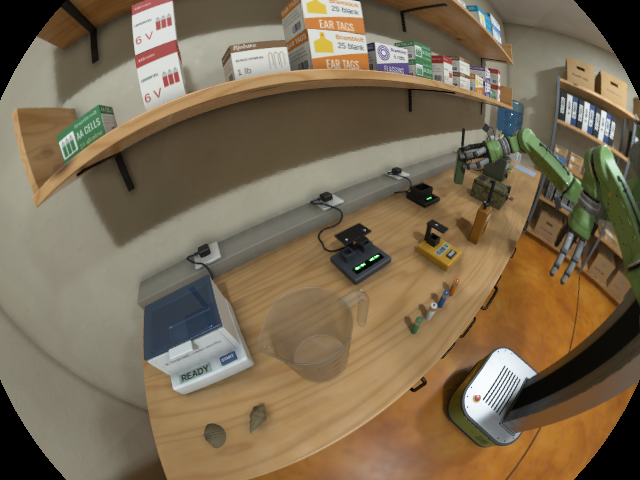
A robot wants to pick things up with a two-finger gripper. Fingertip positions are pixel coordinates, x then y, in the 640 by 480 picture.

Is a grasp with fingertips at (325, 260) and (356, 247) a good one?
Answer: No

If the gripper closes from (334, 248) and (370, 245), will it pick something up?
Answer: Yes

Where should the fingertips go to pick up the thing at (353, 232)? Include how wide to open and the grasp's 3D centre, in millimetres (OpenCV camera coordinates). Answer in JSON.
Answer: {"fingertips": [[340, 252], [370, 238]], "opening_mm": 90, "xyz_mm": [88, 13, 506]}

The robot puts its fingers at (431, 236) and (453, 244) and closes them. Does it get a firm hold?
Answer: No

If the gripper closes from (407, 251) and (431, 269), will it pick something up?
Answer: No

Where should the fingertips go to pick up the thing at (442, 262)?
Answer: [[418, 235], [449, 234]]

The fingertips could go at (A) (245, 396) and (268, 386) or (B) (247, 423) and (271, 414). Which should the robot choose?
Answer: B

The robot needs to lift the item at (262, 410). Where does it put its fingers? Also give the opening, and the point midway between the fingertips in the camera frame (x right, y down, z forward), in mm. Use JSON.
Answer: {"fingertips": [[250, 409], [267, 428]], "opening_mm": 48, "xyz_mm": [-104, 303, 255]}

